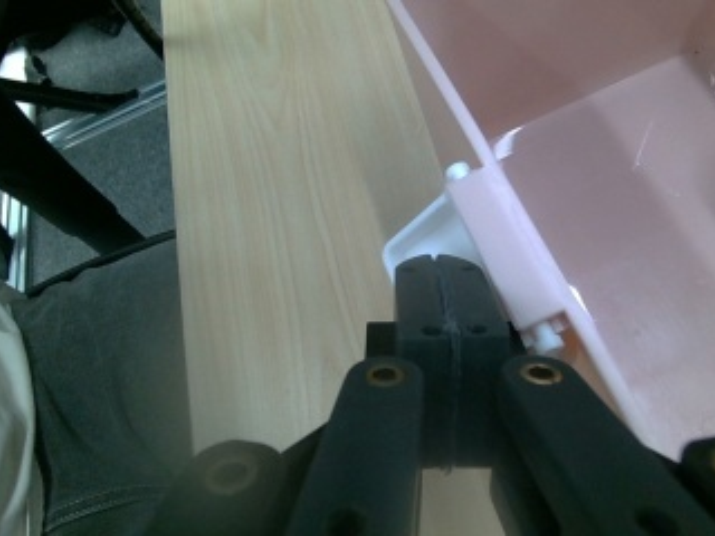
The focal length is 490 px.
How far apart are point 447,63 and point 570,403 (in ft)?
0.56

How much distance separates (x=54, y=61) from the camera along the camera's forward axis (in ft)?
4.93

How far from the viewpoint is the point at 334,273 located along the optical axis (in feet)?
0.80

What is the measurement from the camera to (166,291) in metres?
0.35

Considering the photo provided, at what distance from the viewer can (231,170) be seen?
29.0cm

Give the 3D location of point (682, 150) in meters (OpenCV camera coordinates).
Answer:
(0.148, -0.053, 0.209)

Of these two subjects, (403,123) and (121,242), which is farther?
(121,242)

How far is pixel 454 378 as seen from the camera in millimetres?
81

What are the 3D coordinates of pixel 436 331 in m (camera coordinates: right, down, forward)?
(0.014, 0.011, 0.084)

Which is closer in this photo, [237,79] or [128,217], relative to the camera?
[237,79]

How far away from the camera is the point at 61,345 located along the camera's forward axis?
0.35m

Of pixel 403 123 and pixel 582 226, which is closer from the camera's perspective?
pixel 582 226

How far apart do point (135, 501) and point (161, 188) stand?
3.237 ft

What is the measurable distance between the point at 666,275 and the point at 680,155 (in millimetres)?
59

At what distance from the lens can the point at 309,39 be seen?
0.31 metres

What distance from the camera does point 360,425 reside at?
0.06 meters

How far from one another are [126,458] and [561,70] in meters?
0.34
